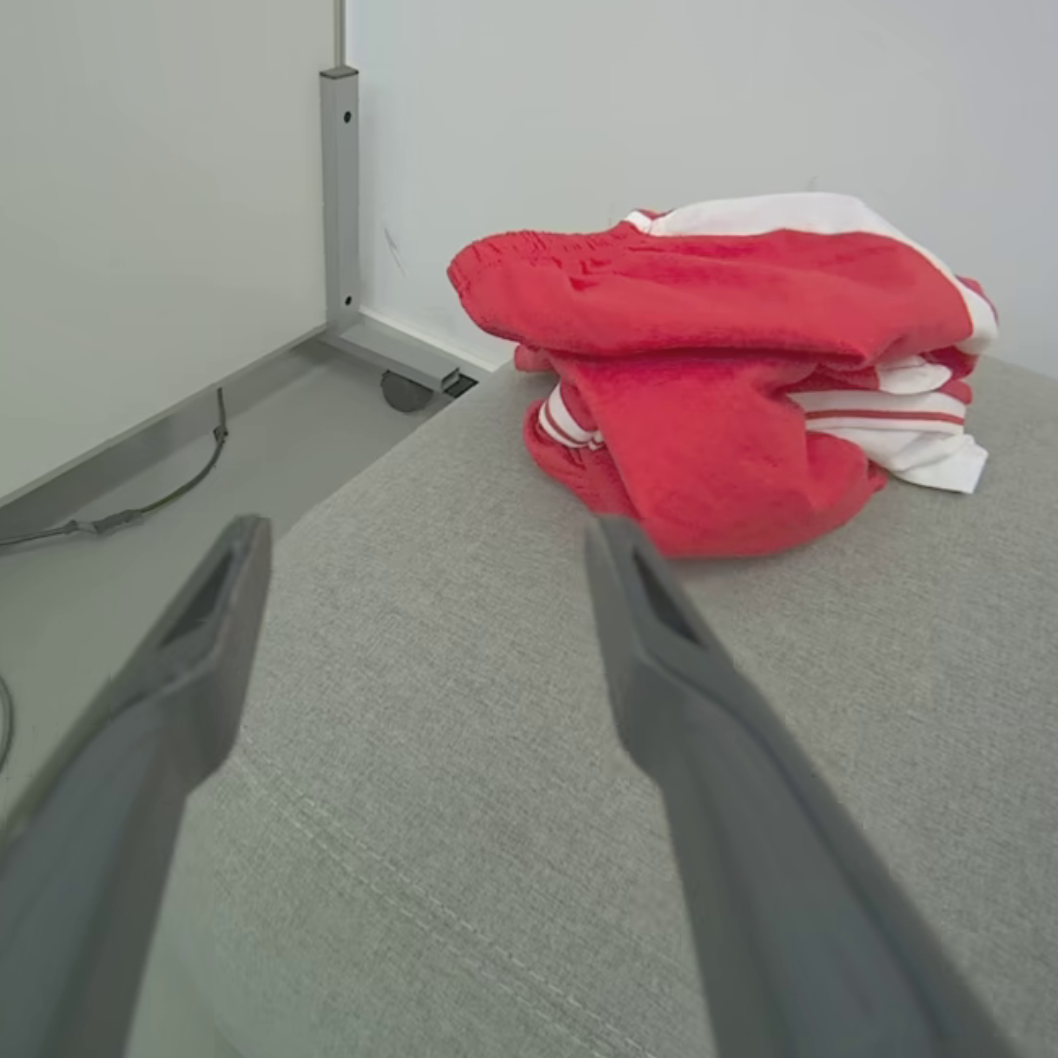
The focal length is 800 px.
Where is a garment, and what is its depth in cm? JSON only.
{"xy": [756, 335], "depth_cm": 27.6}
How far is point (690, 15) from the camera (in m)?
0.634
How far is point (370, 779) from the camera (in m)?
0.262
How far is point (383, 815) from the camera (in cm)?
25.4
